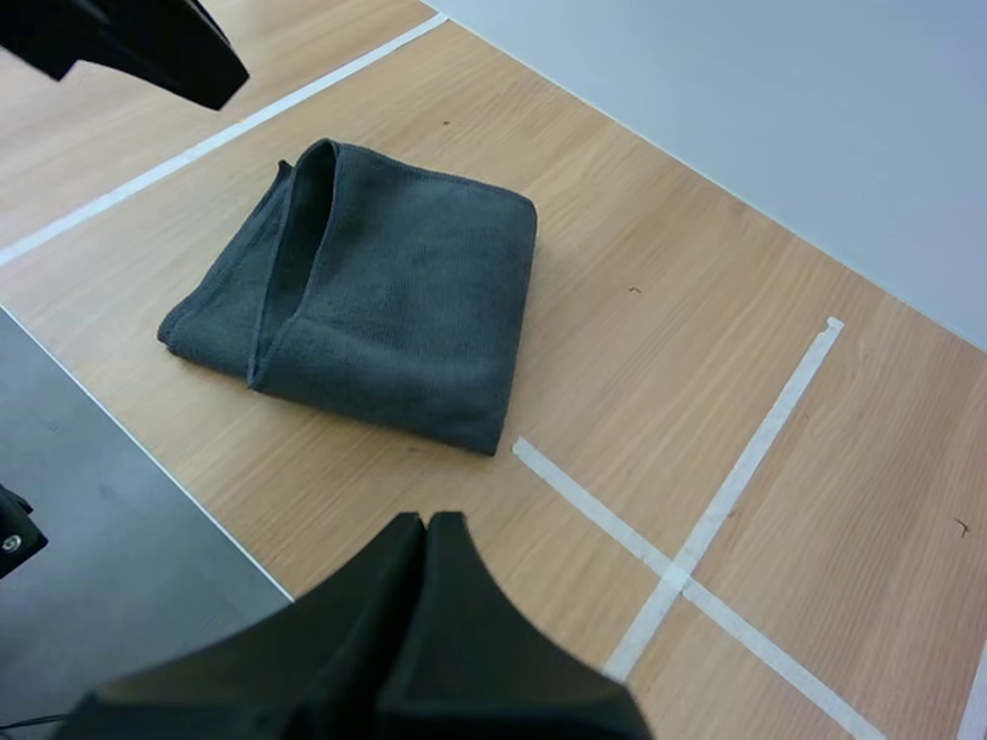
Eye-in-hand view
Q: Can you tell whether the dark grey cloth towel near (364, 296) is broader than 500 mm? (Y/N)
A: N
